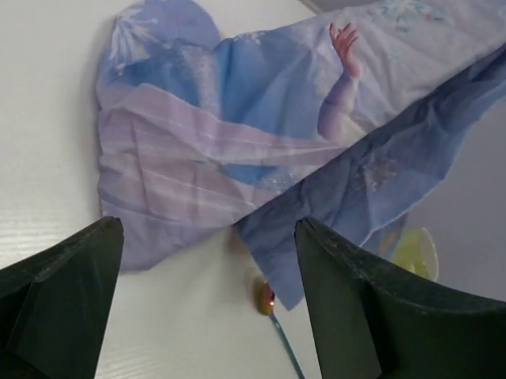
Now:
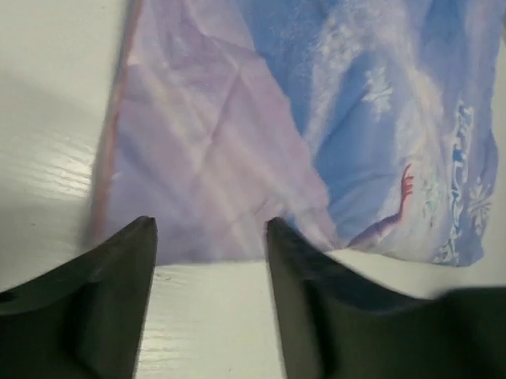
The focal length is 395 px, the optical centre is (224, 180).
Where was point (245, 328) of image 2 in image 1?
hidden
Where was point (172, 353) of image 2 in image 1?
out of view
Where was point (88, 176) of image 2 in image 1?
out of view
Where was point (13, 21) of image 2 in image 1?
out of view
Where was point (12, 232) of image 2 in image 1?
out of view
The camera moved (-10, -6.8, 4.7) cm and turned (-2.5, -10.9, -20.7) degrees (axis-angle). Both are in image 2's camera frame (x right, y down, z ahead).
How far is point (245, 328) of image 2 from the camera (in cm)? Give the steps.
In image 1: hidden, so can't triangulate
Depth ~ 25.1 cm
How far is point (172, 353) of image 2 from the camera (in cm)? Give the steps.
In image 1: out of view, so can't triangulate
Depth ~ 21.6 cm
